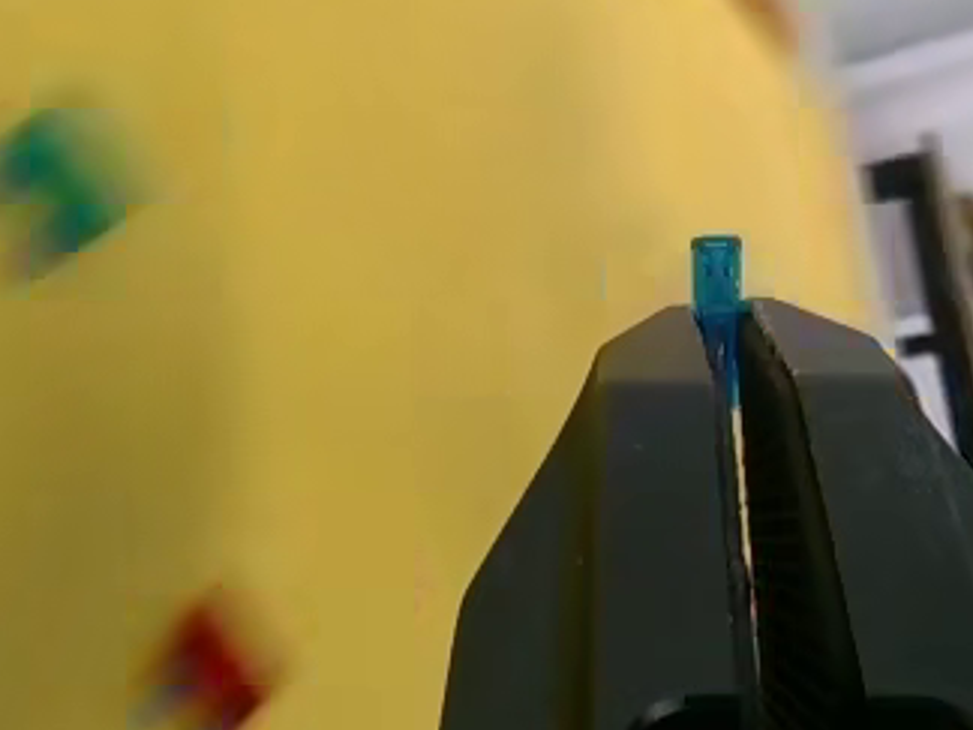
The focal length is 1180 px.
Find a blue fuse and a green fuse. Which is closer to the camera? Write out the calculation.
Blue fuse: at (716, 253), depth ≈ 9.9 cm
Green fuse: at (49, 169), depth ≈ 15.2 cm
Comparison: 9.9 < 15.2
Closer: blue fuse
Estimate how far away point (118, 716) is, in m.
0.139
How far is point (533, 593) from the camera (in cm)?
6.7
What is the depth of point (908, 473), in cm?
7.0
